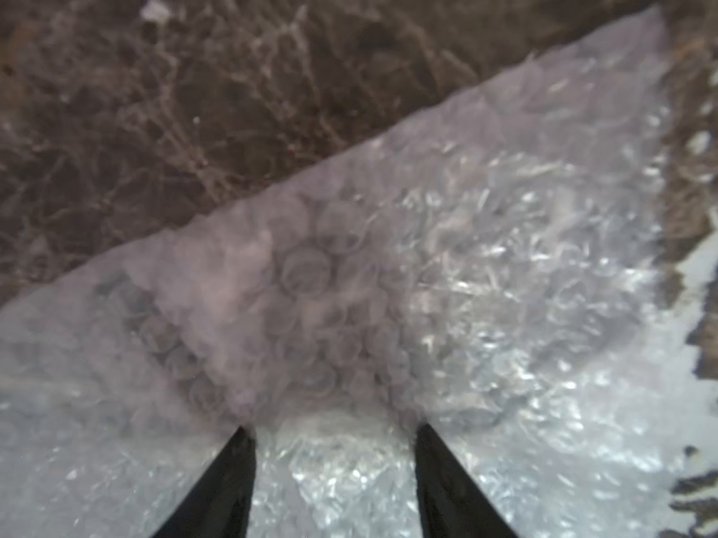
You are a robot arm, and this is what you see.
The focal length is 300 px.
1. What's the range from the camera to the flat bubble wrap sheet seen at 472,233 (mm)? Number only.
69
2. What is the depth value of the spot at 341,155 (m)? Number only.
0.060
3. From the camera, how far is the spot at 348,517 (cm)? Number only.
10.8
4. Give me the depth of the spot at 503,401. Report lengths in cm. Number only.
9.0
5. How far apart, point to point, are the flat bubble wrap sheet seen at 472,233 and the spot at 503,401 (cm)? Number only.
5.0
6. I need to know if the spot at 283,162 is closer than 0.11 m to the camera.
yes
